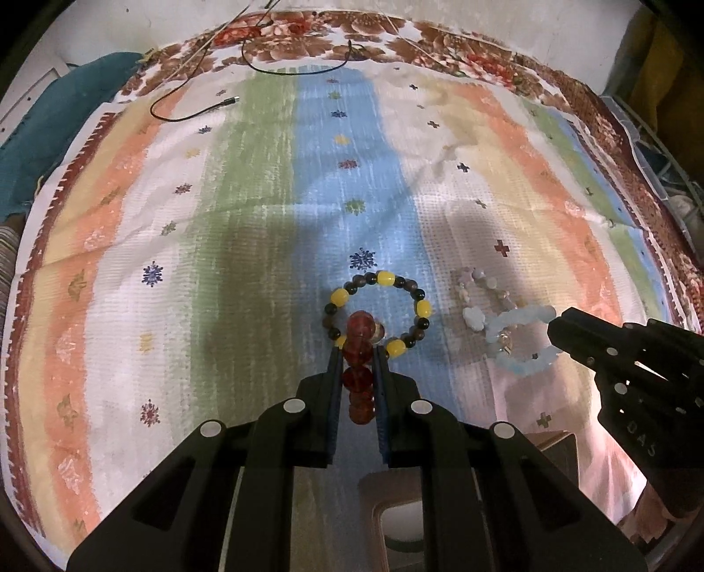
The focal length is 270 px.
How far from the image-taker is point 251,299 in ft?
0.644

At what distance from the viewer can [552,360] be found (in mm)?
134

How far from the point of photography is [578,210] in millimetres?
301

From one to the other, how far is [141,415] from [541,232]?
0.438 meters

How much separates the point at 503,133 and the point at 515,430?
46.7 centimetres

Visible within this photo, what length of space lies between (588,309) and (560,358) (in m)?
0.093

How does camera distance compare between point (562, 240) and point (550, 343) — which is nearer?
point (550, 343)

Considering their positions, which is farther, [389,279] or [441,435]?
[389,279]

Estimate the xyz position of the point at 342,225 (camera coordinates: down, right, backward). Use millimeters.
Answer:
(-57, -13, -233)

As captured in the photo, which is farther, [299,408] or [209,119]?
[209,119]

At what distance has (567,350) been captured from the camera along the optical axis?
0.368 feet

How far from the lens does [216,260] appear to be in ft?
0.663

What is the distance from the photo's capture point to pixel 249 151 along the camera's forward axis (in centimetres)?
26.4

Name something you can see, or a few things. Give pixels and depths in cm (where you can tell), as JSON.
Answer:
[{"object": "striped cloth", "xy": [263, 198], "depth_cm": 23.7}, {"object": "red bead bracelet", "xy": [357, 357]}, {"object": "yellow-and-dark bead bracelet", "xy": [378, 310]}, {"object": "black cable", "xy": [195, 116]}]

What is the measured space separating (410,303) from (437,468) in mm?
163

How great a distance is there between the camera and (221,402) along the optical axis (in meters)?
0.160

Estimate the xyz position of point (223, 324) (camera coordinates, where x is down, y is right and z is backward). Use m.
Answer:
(0.025, -0.100, -0.184)

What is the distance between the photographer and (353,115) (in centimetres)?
31.0
